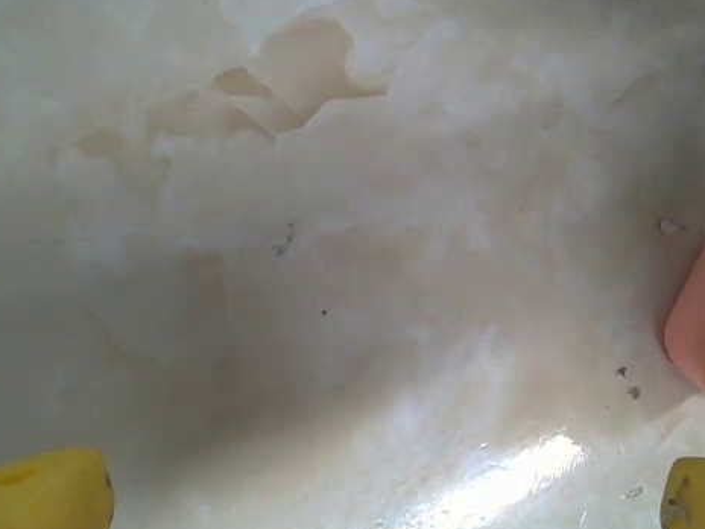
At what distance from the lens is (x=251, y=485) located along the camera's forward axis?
0.484 feet

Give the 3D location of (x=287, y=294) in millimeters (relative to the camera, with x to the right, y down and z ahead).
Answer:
(-16, 8, 154)

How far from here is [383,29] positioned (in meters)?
0.169

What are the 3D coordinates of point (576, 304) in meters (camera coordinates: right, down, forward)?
(0.068, 0.012, 0.178)

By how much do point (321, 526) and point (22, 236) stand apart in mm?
100

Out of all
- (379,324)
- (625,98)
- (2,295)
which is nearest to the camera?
(2,295)

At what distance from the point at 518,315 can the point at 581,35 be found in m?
0.093

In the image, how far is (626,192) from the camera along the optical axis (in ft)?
0.615

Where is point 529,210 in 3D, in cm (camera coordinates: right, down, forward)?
(5.3, -1.6, 17.7)

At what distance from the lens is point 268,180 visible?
6.12 inches

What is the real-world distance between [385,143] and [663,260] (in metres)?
0.100

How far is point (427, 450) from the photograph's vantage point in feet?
0.528

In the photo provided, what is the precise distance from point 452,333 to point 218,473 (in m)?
0.071

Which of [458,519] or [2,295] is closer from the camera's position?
[2,295]

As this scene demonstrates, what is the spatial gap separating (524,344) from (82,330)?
11.7 cm

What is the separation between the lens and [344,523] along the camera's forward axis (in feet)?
0.502

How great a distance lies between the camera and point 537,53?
0.599ft

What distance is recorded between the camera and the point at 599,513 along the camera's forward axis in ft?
0.571

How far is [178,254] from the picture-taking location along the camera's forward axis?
14.8 cm

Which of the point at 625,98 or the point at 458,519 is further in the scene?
the point at 625,98

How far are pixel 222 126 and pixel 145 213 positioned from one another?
29mm

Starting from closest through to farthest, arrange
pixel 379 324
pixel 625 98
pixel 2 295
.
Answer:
pixel 2 295 < pixel 379 324 < pixel 625 98

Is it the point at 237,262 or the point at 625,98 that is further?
the point at 625,98
